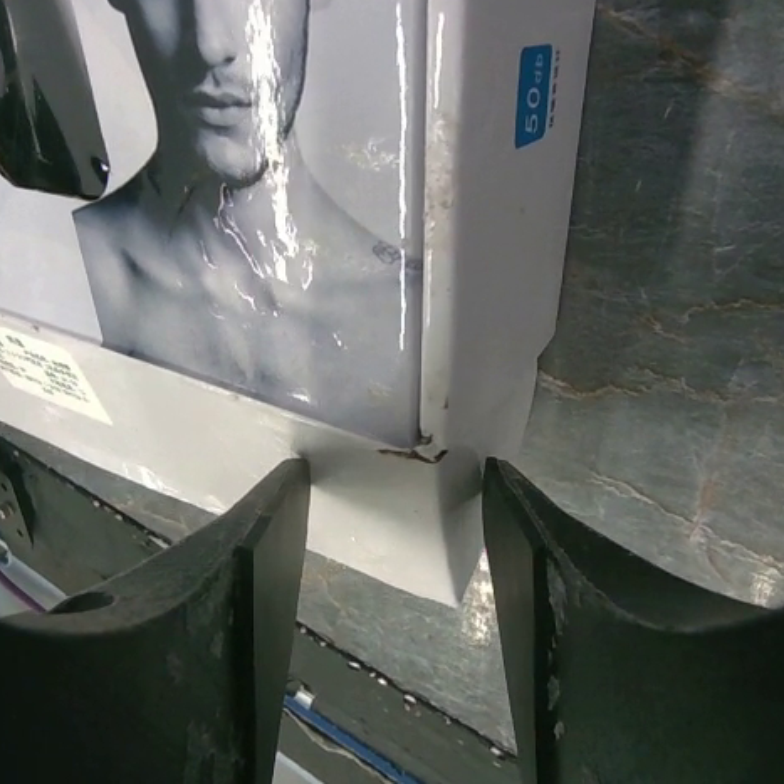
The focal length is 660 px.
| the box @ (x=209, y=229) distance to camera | 5 inches |
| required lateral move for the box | left |
